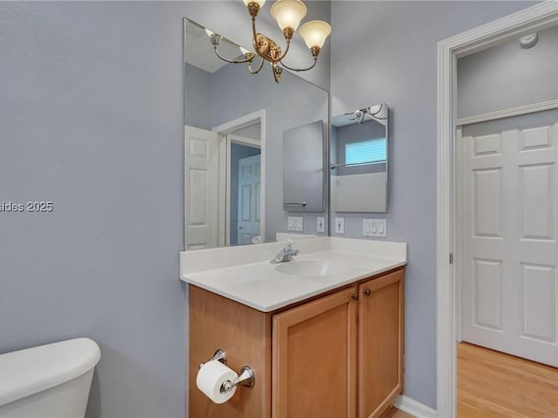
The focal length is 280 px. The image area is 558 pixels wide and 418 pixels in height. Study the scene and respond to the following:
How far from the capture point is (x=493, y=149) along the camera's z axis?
7.44 feet

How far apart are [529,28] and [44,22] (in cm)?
201

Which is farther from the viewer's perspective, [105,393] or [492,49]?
[492,49]

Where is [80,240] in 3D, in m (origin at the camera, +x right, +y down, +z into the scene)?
(-0.71, 0.12, 1.03)

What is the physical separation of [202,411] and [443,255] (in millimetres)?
1398

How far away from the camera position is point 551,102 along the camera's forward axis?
6.43 ft

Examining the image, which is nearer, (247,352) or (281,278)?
(247,352)

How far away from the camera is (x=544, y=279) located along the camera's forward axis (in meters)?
2.03

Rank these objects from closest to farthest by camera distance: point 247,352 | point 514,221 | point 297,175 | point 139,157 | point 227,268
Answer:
point 247,352 < point 139,157 < point 227,268 < point 297,175 < point 514,221

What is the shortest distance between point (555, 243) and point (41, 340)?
9.95 feet

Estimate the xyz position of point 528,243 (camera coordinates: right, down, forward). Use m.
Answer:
(1.97, 0.28, 2.11)

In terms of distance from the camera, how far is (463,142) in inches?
96.1

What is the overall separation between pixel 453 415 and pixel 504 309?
4.08 feet

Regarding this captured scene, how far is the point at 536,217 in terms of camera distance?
2060mm

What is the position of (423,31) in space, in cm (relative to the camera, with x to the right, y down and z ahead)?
(84, -103, 157)

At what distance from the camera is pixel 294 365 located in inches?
38.4

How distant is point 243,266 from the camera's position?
57.8 inches

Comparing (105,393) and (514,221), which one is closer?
(105,393)

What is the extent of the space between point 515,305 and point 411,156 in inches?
66.0

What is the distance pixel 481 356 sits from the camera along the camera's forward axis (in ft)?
7.25

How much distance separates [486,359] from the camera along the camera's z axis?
85.1 inches

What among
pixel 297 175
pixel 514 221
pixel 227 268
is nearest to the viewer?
pixel 227 268

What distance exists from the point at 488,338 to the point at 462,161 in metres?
1.55
